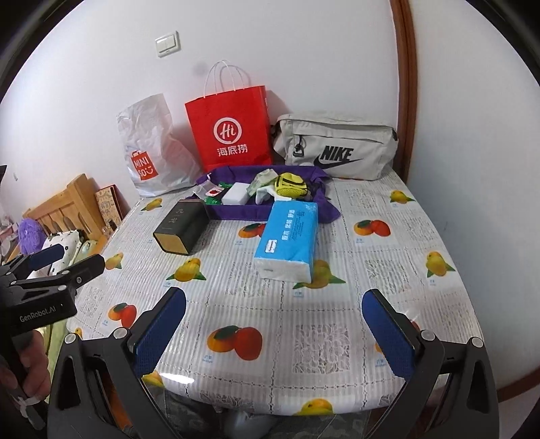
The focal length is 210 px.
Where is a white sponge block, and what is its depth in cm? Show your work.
Position in the image: (235, 193)
Opposite edges: (225, 193), (248, 194)
Apparent size = √((248 - 225)² + (194 - 193)²) = 23 px
Physical size ≈ 5.8 cm
Distance = focal length · physical size / apparent size = 210 · 5.8 / 23 = 53.0 cm
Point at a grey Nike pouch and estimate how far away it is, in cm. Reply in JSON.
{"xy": [337, 145], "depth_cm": 52.1}
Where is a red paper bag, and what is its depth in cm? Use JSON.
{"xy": [231, 128], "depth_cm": 55.0}
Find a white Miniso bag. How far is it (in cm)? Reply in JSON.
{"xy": [152, 148], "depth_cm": 49.6}
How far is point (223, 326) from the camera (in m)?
0.289
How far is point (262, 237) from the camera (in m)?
0.348
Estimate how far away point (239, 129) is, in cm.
55.1
